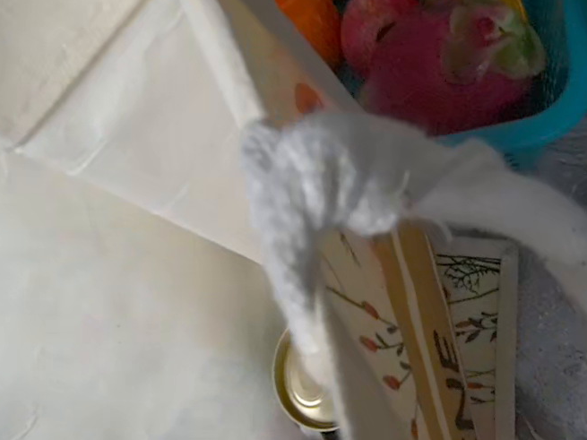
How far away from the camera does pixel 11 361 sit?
23.9cm

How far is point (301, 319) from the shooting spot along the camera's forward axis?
0.082 metres

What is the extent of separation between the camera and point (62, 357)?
24.8 centimetres

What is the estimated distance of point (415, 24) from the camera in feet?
1.057

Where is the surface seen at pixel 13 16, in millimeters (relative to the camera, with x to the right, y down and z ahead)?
(-55, -38, 140)

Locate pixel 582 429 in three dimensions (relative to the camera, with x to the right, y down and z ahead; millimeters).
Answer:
(159, 108, 301)

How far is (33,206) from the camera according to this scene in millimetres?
215

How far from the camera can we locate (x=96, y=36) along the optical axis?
0.144m

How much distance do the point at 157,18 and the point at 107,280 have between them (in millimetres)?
126

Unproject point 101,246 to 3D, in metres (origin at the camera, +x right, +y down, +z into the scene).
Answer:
(-0.066, 0.010, 0.237)

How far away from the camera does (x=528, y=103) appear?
1.031ft

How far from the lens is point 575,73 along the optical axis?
25.9 centimetres

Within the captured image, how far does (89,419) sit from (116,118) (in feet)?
0.479

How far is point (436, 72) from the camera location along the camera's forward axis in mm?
308
